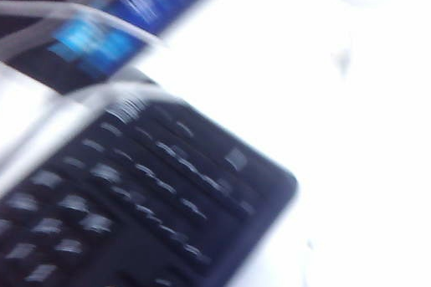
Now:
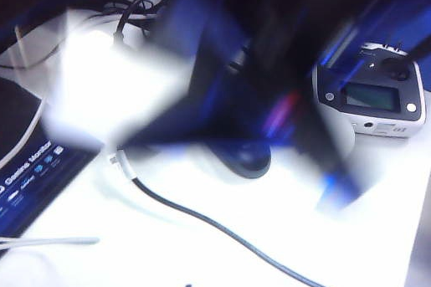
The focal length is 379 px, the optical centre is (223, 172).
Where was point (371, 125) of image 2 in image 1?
out of view
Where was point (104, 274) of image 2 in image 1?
[276, 65]
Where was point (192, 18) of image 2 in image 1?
moved
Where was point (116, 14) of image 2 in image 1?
out of view
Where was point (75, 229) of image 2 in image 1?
[240, 16]
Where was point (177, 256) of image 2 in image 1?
[371, 52]
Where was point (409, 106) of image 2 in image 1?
out of view
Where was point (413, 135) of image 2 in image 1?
out of view
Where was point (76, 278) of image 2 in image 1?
[243, 66]
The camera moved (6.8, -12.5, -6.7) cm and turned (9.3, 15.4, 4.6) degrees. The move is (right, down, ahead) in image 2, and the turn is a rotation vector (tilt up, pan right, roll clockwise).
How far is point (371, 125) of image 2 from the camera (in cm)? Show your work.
Same point in image 1: out of view, so can't triangulate
Depth by eye ≈ 46.6 cm
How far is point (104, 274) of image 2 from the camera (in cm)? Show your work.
Same point in image 1: (276, 65)
Lens distortion: small
Without the rotation = (276, 65) rotated by (-9.3, -15.4, -4.6) degrees = (167, 130)
Shift in y = 130 - 274 = -144 px
Pixels from centre = 130 - 172 = -42 px
Depth = (focal length * move down - pixels from centre * move ahead) / shift = (379 * (-12.5) - (-42) * (-6.7)) / (-144) = (-4737.5 - 281.4) / (-144) = -5018.9 / (-144) = 34.9 cm
